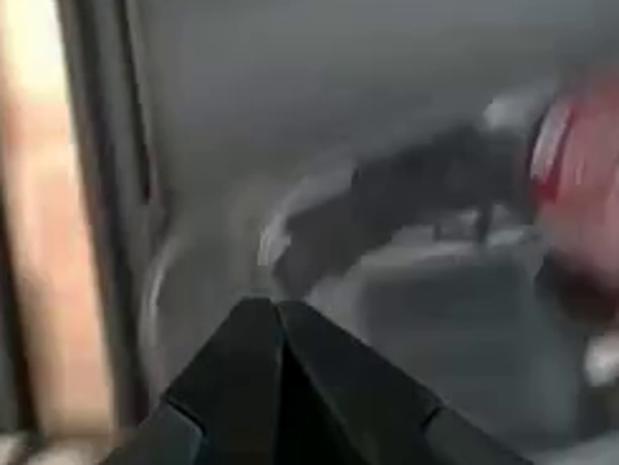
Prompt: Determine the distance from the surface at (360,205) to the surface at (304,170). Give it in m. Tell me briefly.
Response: Looks like 0.022 meters.

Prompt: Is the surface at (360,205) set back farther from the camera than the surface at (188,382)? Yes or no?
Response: yes

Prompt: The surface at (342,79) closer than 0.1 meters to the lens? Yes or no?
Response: no

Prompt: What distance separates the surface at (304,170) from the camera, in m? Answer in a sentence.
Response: That's 0.277 meters.

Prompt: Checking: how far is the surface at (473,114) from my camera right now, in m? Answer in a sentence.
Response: The depth is 0.273 meters.

